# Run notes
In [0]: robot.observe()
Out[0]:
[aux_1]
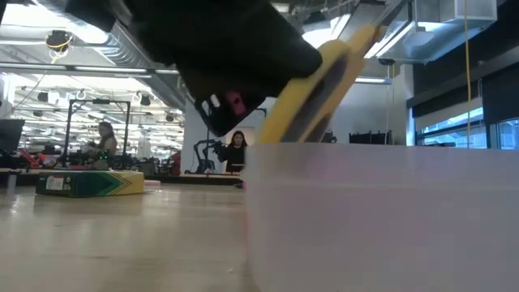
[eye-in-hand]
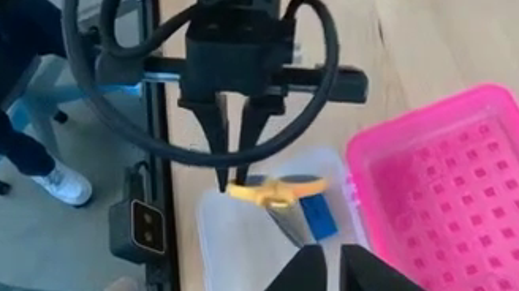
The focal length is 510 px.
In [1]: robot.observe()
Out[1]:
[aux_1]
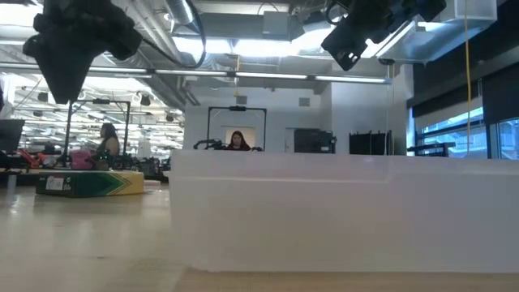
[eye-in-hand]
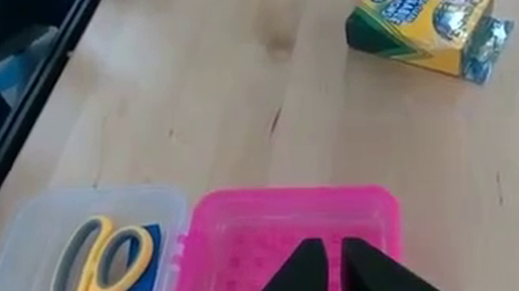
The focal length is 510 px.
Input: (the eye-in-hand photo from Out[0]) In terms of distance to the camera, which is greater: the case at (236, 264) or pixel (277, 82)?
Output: The case at (236, 264) is more distant.
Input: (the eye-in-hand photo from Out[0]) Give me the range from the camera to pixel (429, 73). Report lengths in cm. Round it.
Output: Roughly 44 centimeters from the viewpoint.
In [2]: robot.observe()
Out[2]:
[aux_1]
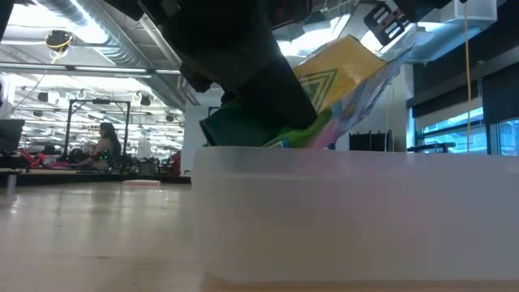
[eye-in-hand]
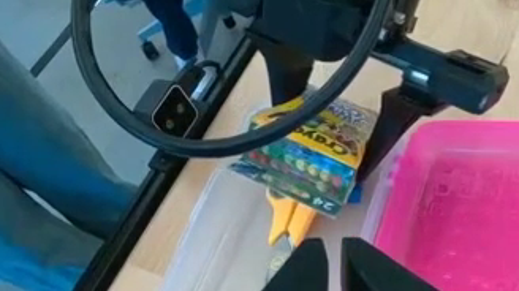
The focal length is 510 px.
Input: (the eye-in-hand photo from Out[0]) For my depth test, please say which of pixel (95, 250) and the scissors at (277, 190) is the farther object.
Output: Pixel (95, 250), I'd say.
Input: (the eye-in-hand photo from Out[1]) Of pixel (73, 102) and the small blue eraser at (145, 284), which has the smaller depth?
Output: Going with the small blue eraser at (145, 284).
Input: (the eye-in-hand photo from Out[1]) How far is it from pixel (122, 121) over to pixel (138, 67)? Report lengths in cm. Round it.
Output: It comes to 7 centimeters.
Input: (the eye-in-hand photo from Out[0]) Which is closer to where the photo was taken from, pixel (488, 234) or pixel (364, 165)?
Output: It's pixel (488, 234).
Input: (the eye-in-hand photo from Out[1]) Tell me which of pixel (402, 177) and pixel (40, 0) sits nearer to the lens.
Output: Pixel (402, 177), it seems.
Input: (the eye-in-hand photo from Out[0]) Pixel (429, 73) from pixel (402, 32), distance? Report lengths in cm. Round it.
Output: The distance is about 5 centimeters.
